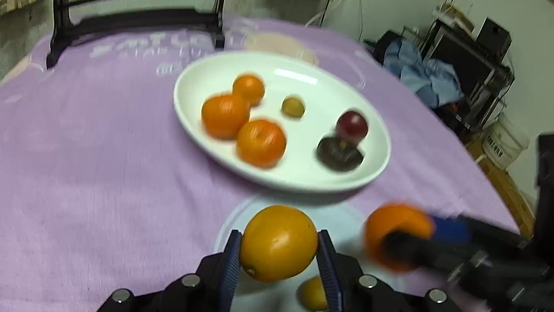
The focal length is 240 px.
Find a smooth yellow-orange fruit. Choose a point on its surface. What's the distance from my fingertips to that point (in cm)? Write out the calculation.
Where the fingertips would meet: at (277, 237), depth: about 13.1 cm
Smooth yellow-orange fruit: at (278, 247), depth: about 10.1 cm
Ahead = object depth - fingertip depth = 10.1 - 13.1 = -3.0 cm
Right of the fingertips: about 0.0 cm
Down from the fingertips: about -0.3 cm
Distance = sqrt(ahead^2 + right^2 + down^2) = sqrt((-3.0)^2 + 0.0^2 + (-0.3)^2) = 3.0 cm
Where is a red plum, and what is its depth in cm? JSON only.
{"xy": [351, 125], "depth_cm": 26.1}
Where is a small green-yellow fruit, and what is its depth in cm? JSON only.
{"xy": [293, 107], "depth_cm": 27.0}
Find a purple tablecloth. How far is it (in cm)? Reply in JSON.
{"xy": [83, 168], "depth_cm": 16.3}
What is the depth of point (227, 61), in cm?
29.8
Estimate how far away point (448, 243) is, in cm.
8.9
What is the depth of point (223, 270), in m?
0.085
